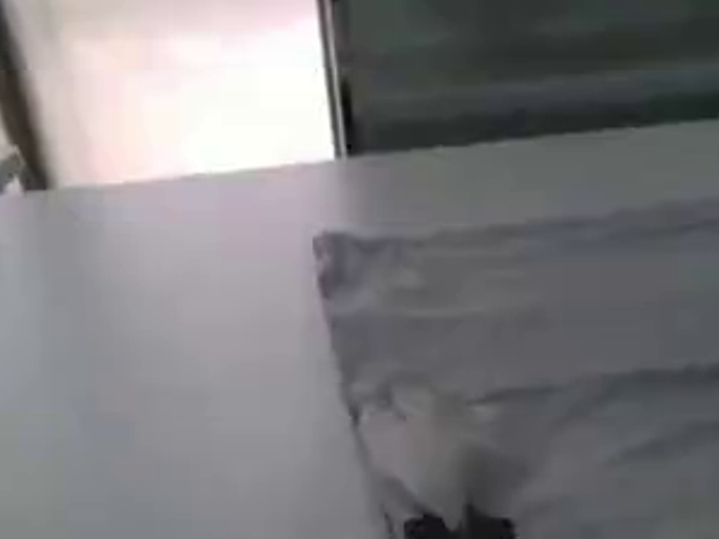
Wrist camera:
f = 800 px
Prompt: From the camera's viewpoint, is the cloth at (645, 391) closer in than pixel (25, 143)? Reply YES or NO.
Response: YES

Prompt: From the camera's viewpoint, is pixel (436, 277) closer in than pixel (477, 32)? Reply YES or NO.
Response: YES

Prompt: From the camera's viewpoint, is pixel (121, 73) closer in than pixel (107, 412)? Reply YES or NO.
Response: NO

